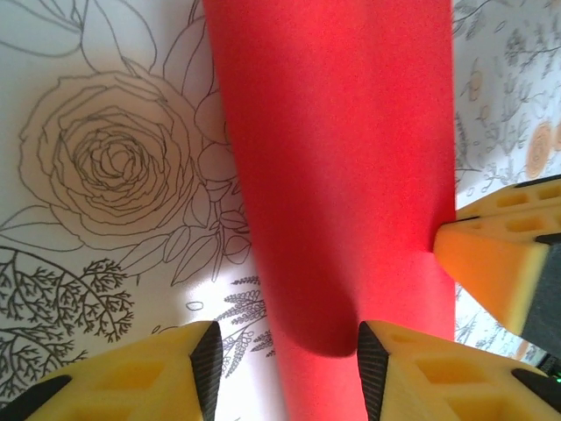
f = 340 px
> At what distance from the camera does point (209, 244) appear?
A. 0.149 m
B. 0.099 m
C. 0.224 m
B
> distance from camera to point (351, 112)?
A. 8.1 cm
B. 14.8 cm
A
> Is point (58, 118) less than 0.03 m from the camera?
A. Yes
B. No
B
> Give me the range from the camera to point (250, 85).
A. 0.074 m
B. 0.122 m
A
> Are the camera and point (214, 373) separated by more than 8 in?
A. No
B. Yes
A
